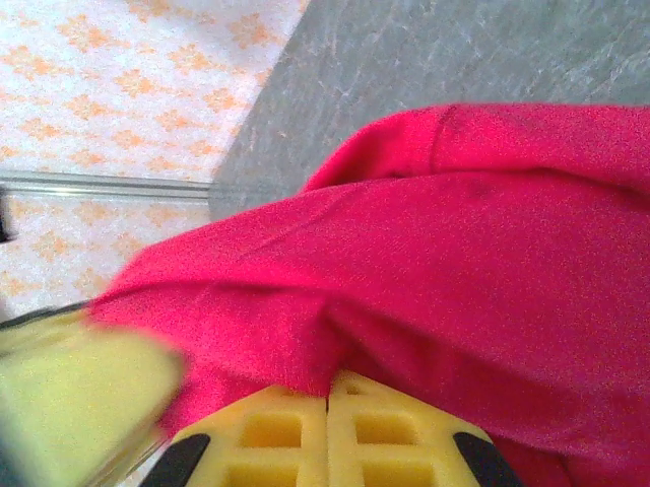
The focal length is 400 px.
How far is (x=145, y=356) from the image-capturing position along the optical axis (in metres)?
0.092

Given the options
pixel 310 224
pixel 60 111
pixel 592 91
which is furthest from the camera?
pixel 60 111

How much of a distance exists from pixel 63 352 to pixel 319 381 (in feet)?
0.195

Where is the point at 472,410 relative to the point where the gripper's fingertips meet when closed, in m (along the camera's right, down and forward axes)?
(0.038, 0.010, 0.012)

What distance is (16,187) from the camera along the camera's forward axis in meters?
0.696

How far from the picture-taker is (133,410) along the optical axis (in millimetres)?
89

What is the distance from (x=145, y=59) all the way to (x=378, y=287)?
0.566 m

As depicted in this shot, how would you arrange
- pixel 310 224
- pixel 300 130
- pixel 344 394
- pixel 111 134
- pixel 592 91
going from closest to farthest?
pixel 344 394
pixel 310 224
pixel 592 91
pixel 300 130
pixel 111 134

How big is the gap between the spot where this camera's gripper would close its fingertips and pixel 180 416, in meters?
0.037

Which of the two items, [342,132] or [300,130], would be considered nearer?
[342,132]

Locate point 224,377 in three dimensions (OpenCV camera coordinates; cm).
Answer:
(-2.3, 3.0, 8.6)

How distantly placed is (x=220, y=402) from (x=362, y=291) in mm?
39

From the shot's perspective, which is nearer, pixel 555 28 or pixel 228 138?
pixel 555 28

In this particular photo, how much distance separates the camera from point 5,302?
646 mm

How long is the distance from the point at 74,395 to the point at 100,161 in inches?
29.73

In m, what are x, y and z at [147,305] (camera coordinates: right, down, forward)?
(-0.042, 0.015, 0.093)

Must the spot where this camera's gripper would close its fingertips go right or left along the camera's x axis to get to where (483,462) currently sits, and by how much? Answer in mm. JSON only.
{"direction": "right", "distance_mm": 21}

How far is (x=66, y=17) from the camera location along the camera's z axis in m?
0.451

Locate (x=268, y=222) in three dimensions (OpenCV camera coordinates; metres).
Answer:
(-0.016, -0.004, 0.102)

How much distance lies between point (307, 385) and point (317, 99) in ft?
1.312

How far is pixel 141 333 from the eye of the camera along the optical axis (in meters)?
0.092

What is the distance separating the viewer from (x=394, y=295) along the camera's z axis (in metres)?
0.087

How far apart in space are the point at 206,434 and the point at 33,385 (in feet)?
0.162

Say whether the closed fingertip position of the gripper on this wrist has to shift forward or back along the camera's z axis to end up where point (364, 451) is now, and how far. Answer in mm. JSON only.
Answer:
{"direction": "back", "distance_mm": 35}

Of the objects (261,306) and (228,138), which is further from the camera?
(228,138)

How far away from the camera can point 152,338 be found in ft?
0.303

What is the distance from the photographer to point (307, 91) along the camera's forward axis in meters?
0.453
